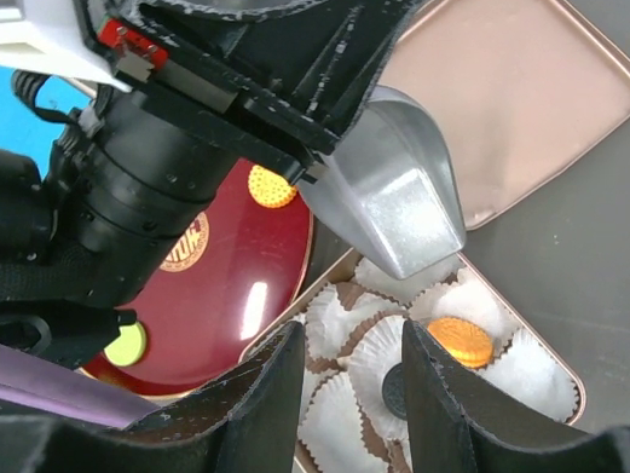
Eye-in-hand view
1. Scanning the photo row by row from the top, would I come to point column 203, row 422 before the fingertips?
No.
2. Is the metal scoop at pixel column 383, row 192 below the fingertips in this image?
No.
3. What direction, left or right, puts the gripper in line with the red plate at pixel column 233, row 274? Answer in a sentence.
I'd say left.
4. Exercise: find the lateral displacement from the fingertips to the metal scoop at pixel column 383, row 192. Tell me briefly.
1.5 cm right or so.
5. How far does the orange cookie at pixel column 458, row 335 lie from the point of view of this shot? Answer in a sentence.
I'd estimate 33.9 cm.
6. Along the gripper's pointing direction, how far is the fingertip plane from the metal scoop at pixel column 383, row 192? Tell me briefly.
Roughly 10.9 cm.
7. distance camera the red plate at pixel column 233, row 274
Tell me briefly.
42.8 cm.
